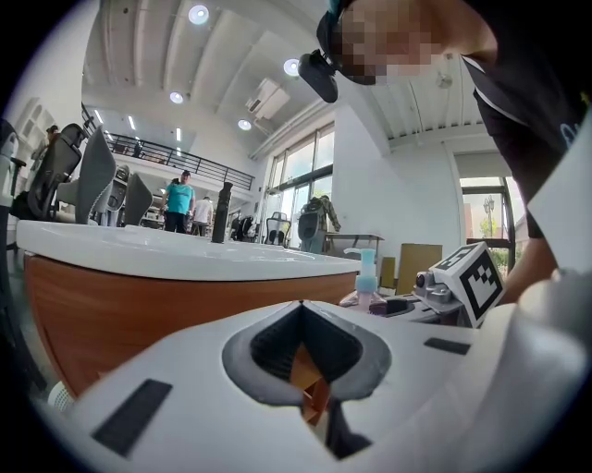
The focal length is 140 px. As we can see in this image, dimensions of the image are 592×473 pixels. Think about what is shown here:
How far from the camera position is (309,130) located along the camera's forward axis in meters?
4.09

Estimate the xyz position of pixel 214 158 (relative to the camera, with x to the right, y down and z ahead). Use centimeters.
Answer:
(-360.5, -321.0, 501.9)

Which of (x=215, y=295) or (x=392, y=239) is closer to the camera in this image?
(x=215, y=295)

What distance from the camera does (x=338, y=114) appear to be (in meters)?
3.06

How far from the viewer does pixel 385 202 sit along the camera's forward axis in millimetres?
2111

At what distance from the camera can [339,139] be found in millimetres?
2932

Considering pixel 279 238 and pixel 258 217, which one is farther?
pixel 258 217

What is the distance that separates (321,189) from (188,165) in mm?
5362

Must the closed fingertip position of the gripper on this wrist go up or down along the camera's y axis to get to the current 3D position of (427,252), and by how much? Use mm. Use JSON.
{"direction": "down", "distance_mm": 222}

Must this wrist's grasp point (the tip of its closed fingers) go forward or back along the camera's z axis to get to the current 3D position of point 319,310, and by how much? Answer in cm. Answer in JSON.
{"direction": "back", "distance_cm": 2.2}

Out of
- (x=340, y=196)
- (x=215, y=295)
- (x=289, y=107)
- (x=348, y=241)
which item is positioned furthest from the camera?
(x=289, y=107)

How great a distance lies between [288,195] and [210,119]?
5102 mm

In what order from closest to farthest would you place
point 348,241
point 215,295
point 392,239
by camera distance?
point 215,295, point 392,239, point 348,241

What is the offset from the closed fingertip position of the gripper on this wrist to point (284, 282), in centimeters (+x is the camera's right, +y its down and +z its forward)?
(-2.7, 1.3, 7.2)

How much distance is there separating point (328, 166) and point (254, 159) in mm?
4481

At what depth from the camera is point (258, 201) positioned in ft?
17.86

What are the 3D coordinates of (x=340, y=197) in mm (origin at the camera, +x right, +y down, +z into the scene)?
(878, -747, 2771)

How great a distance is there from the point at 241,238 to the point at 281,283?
5655mm

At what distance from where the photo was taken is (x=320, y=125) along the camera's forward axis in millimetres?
3810

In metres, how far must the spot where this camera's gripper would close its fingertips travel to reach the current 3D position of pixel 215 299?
0.10

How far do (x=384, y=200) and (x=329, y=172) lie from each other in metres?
1.71

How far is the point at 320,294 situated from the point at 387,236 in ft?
7.47

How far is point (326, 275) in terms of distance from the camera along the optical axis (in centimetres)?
24.5

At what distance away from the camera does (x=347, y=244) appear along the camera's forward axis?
241.4 centimetres

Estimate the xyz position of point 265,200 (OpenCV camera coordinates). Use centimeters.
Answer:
(-108.0, -110.8, 450.3)

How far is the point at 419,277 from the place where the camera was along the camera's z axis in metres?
0.14

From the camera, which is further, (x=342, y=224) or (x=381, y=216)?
(x=342, y=224)
